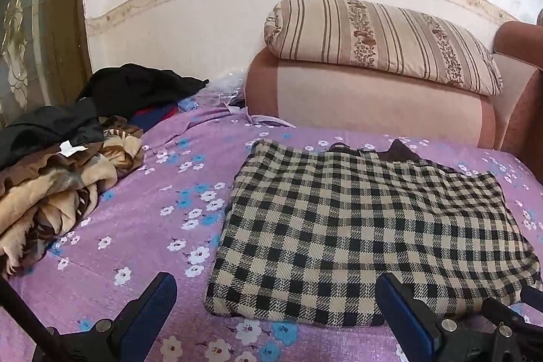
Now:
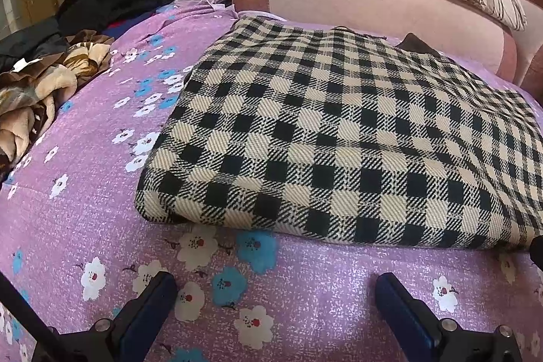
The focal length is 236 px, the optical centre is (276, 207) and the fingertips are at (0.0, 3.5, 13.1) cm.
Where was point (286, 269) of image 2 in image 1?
[303, 343]
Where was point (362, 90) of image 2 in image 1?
[351, 222]
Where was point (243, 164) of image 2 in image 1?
[275, 281]
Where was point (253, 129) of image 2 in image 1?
[280, 259]
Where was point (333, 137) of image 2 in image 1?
[331, 261]
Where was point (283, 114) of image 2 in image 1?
[299, 248]
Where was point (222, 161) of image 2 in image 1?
[262, 279]
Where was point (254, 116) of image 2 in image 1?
[281, 249]
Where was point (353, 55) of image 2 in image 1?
[347, 184]
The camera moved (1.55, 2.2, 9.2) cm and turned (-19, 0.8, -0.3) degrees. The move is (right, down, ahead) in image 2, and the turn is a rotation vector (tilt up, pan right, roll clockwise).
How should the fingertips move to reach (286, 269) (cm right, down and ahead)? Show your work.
Same point in image 1: (303, 343)
Lens distortion: too large to triangulate
Depth ≈ 11.6 cm
Right of the camera = (x - centre x) × depth / focal length = (286 - 276) × 11.6 / 236 = 0.5 cm
Down from the camera = (y - centre y) × depth / focal length = (269 - 207) × 11.6 / 236 = 3.0 cm
From the fingertips = (right, down, depth) - fingertips = (0.5, 3.0, 11.6) - (0.0, 3.5, 13.1) = (0.5, -0.5, -1.5) cm
Would closing now pinch that exact spot? yes
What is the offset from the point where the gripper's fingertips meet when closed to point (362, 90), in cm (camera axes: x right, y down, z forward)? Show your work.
Same point in image 1: (351, 222)
Lens distortion: too large to triangulate
Depth ≈ 15.3 cm
Right of the camera ≈ 6.4 cm
Down from the camera ≈ -8.8 cm
From the fingertips = (right, down, depth) - fingertips = (6.4, -8.8, 15.3) - (0.0, 3.5, 13.1) = (6.4, -12.3, 2.2) cm
Would closing now pinch that exact spot? no
